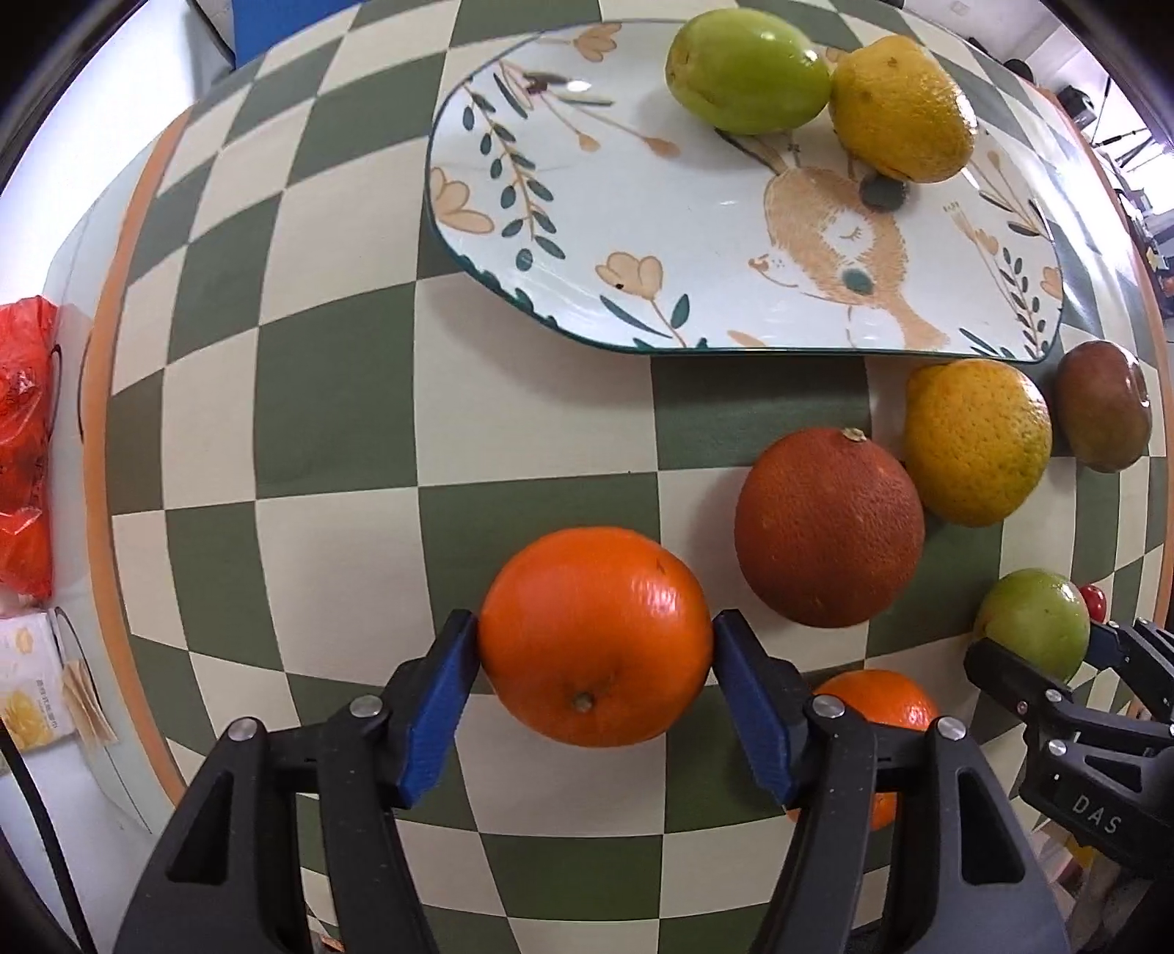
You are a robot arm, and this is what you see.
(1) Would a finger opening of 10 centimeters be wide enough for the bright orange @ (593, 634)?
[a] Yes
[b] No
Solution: a
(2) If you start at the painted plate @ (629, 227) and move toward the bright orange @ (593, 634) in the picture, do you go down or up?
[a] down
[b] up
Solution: a
